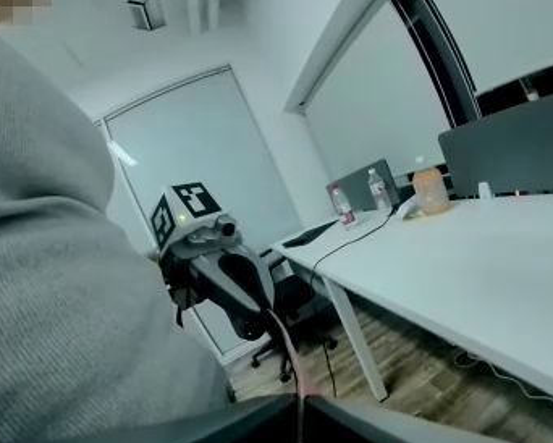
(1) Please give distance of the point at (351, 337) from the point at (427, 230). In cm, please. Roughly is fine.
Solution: 51
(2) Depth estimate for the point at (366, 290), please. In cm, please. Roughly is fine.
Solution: 46
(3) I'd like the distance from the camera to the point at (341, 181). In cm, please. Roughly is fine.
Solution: 156
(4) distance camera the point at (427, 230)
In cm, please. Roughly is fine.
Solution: 62
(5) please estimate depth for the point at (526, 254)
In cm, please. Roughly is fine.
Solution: 29
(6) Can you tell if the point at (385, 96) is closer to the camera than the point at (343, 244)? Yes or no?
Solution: No.
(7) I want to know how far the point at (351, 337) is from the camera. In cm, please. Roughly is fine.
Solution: 84
